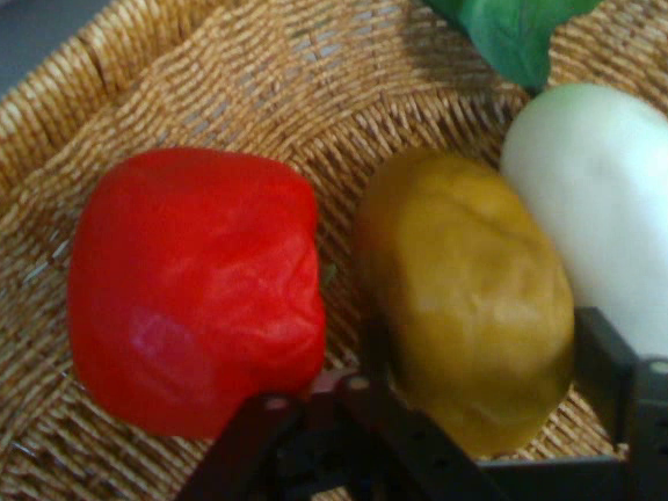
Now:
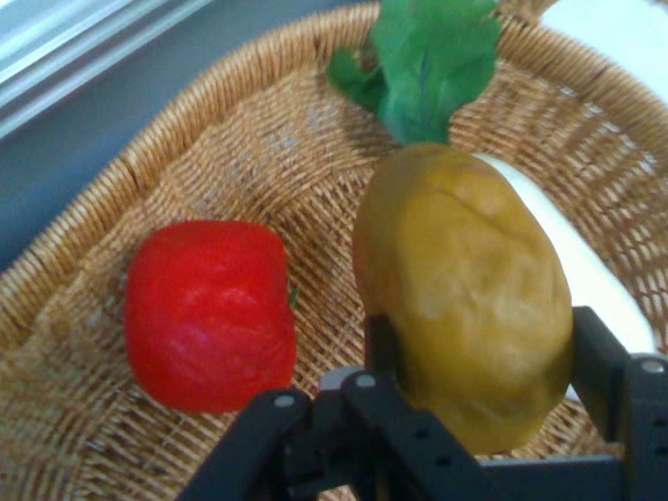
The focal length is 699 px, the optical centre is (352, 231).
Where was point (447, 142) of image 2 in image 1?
[546, 68]
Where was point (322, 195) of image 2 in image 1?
[367, 127]
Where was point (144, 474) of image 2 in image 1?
[90, 495]
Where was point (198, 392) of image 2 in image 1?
[171, 408]
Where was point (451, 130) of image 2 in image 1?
[550, 53]
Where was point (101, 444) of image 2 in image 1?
[34, 447]
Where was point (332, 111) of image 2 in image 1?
[391, 11]
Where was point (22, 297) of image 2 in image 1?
out of view
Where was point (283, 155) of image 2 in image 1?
[319, 67]
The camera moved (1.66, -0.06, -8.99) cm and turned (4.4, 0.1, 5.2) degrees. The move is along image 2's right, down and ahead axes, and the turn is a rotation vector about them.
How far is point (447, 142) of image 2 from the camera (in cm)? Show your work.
Same point in image 1: (546, 68)
Lens distortion: small
Without the rotation = (546, 68) rotated by (-4.4, -0.1, -5.2) degrees = (529, 107)
Disparity in x = 529 - 447 = 82 px
Pixels from centre = 529 - 352 = 177 px
Depth = (focal length · move right - pixels from centre · move ahead) / disparity = (699 · 1.66 - 177 · (-8.99)) / 82 = (1160.34 - (-1591.23)) / 82 = 2751.57 / 82 = 33.6 cm
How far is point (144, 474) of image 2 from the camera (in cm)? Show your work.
Same point in image 1: (90, 495)
Lens distortion: small
Without the rotation = (90, 495) rotated by (-4.4, -0.1, -5.2) degrees = (108, 582)
Disparity in y = 582 - 474 = 108 px
Pixels from centre = 582 - 231 = 351 px
Depth = (focal length · move down - pixels from centre · move ahead) / disparity = (699 · (-0.06) - 351 · (-8.99)) / 108 = (-41.94 - (-3155.49)) / 108 = 3113.55 / 108 = 28.8 cm
